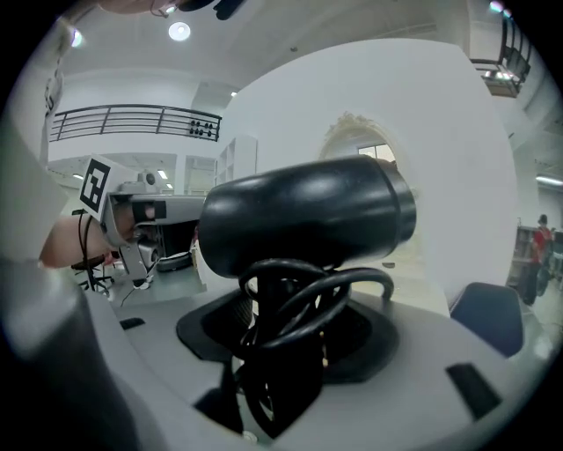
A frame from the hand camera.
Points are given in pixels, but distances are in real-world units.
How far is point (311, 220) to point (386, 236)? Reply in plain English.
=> The straight-line distance between point (311, 220) and point (386, 236) is 5.0 centimetres.
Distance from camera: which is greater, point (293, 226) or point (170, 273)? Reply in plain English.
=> Of point (293, 226) and point (170, 273), the one farther from the camera is point (170, 273).
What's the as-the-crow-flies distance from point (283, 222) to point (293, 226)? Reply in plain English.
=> The distance of point (283, 222) from point (293, 226) is about 0.6 centimetres.
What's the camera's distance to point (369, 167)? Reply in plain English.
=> The range from the camera to point (369, 167) is 7.3 centimetres.
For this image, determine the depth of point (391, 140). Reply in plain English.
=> From where the picture was taken, point (391, 140) is about 43.9 centimetres away.
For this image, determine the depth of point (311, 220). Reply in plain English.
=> The z-distance from the camera to point (311, 220) is 7.5 centimetres.
